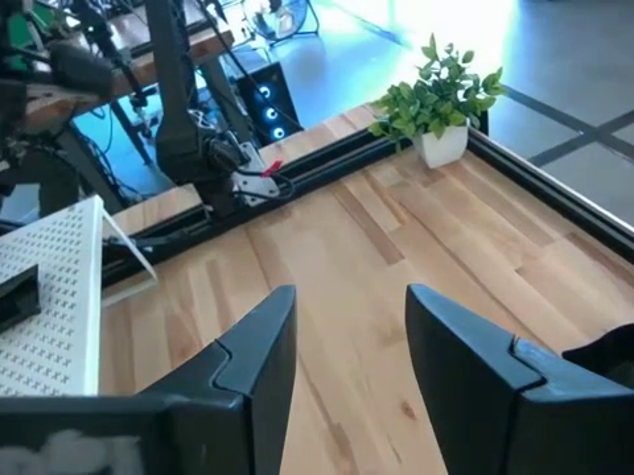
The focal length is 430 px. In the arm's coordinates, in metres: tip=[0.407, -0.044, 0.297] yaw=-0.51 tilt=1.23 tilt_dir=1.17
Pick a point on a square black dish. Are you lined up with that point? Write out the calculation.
Square black dish: at (9, 302)
Going straight down, the gripper lands: below the image
Offset right in the image: about -0.348 m
Offset up in the image: about 0.184 m
Image right, in the arm's axes = (cos(yaw), sin(yaw)) = (cos(-0.51), sin(-0.51)) = (0.873, -0.488)
Image up, in the arm's axes = (-sin(yaw), cos(yaw)) = (0.488, 0.873)
Move = offset right * image right + offset up * image up = -0.348 * (0.873, -0.488) + 0.184 * (0.488, 0.873) = (-0.214, 0.330) m
New position = tip + move = (0.407, -0.044) + (-0.214, 0.330) = (0.193, 0.286) m
Length of the move = sqrt((-0.214)^2 + 0.330^2) = 0.393 m
Lined up (within 0.02 m)? 0.393 >= 0.02, so no
